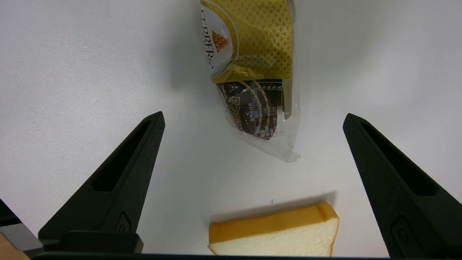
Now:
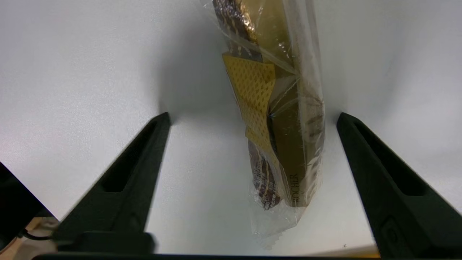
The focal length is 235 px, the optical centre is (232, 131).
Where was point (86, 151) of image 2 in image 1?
[17, 89]
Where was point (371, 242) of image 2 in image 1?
[294, 198]
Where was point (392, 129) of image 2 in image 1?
[308, 89]
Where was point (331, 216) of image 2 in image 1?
[260, 171]
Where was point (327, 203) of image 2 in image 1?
[257, 158]
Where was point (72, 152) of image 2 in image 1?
[0, 89]
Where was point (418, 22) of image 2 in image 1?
out of view
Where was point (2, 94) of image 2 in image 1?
out of view
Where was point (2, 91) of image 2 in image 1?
out of view
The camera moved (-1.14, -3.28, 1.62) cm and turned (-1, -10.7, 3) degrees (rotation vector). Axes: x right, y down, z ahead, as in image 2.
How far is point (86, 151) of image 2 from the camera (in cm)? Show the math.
Match in image 1: (17, 89)
Lens distortion: small
Without the rotation = (17, 89) rotated by (1, 10.7, -3) degrees = (84, 99)
Shift in y = 99 - 151 = -52 px
Pixels from centre = 99 - 131 = -32 px
Depth = (focal length * move down - pixels from centre * move ahead) / shift = (235 * (-3.28) - (-32) * 1.62) / (-52) = (-770.8 - (-51.84)) / (-52) = -718.96 / (-52) = 13.8 cm
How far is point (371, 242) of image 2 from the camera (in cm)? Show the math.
Match in image 1: (294, 198)
Lens distortion: small
Without the rotation = (294, 198) rotated by (1, 10.7, -3) degrees = (347, 193)
Shift in y = 193 - 242 = -49 px
Pixels from centre = 193 - 131 = 62 px
Depth = (focal length * move down - pixels from centre * move ahead) / shift = (235 * (-3.28) - 62 * 1.62) / (-49) = (-770.8 - 100.44) / (-49) = -871.24 / (-49) = 17.8 cm
